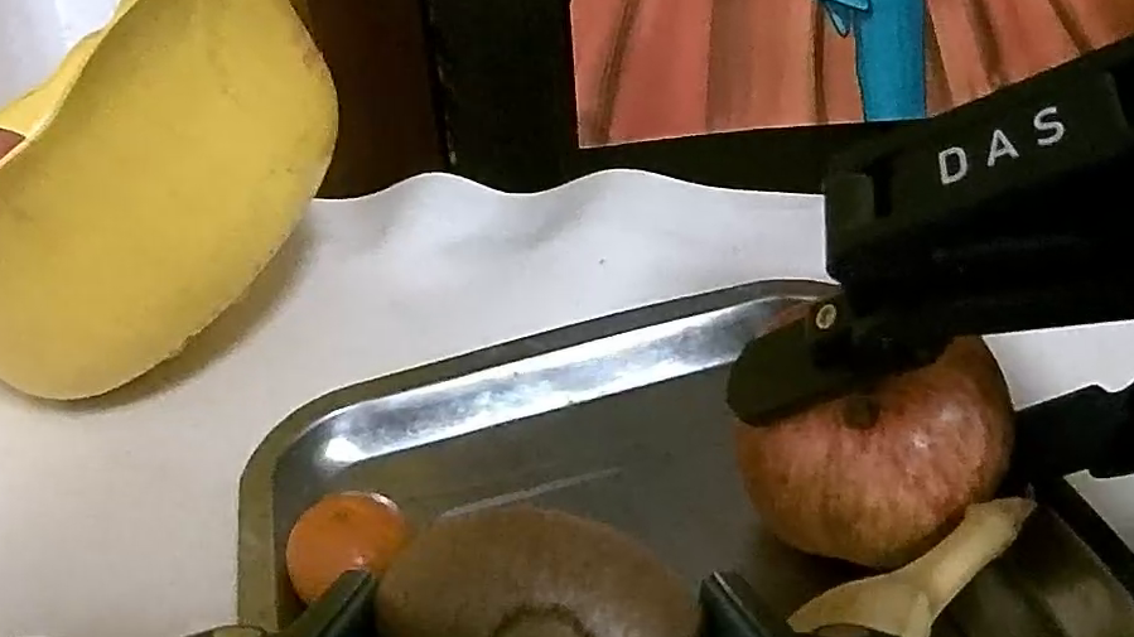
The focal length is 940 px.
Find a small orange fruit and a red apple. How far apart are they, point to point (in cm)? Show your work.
Small orange fruit: pixel (346, 539), depth ≈ 21.8 cm
Red apple: pixel (879, 476), depth ≈ 18.4 cm
Offset in the image plane ≈ 11.8 cm
Depth offset = 21.8 − 18.4 = 3.4 cm
Straight-line distance = √(offset in the image plane² + depth offset²) = √(11.8² + 3.4²) = 12.3 cm
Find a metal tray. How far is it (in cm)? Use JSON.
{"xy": [406, 406], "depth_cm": 28.4}
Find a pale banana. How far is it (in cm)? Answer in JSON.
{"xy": [911, 589], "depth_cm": 16.5}
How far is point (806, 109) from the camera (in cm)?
73.0
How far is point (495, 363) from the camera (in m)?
0.290
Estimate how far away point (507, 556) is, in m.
0.128
